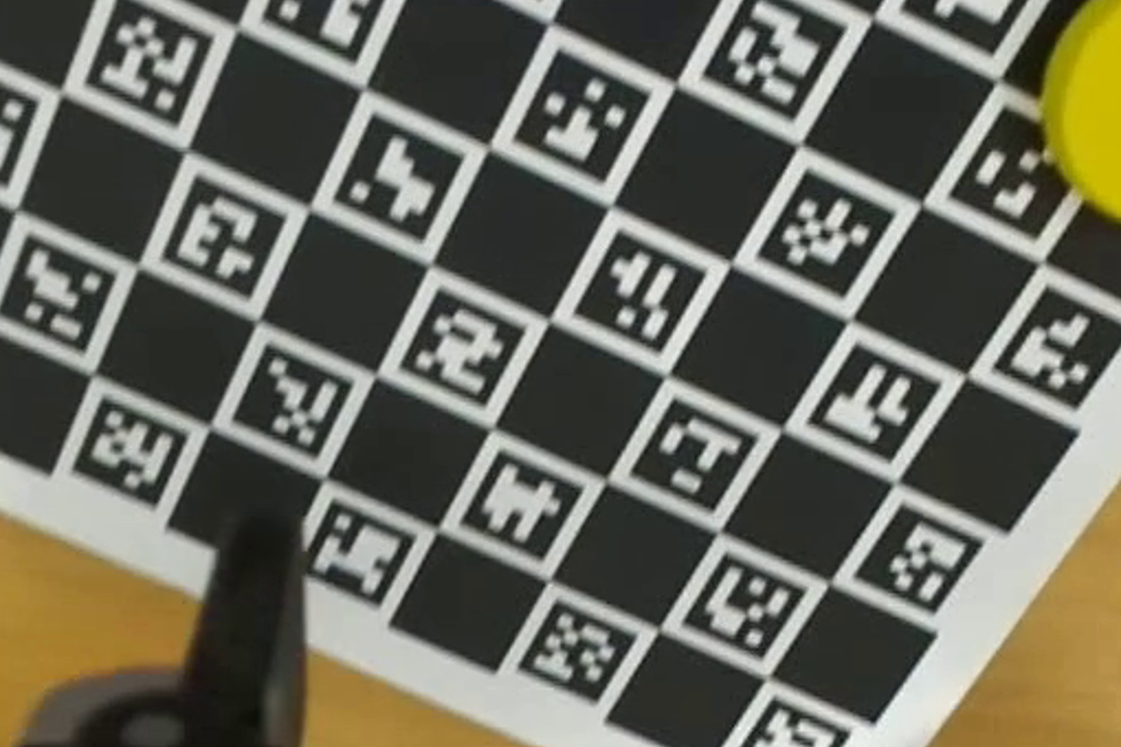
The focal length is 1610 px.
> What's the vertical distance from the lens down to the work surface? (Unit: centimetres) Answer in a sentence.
The camera is at 24.5 cm.
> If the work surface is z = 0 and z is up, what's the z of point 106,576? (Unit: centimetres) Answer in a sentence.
It's 0.0 cm up.
